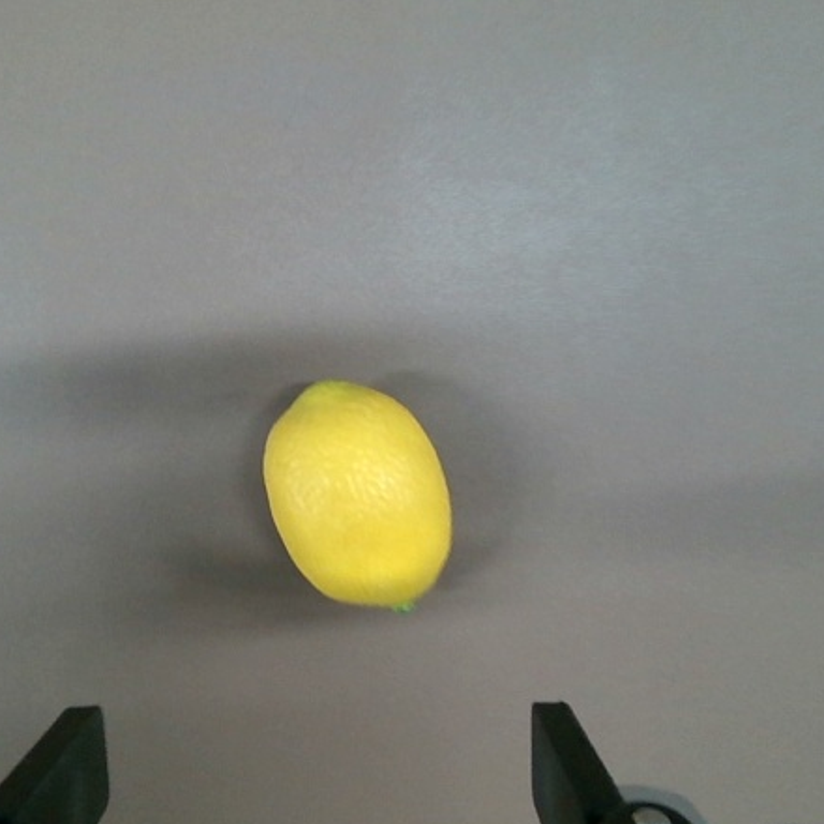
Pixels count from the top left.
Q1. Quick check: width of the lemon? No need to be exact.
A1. 6 cm

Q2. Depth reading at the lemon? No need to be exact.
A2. 25 cm

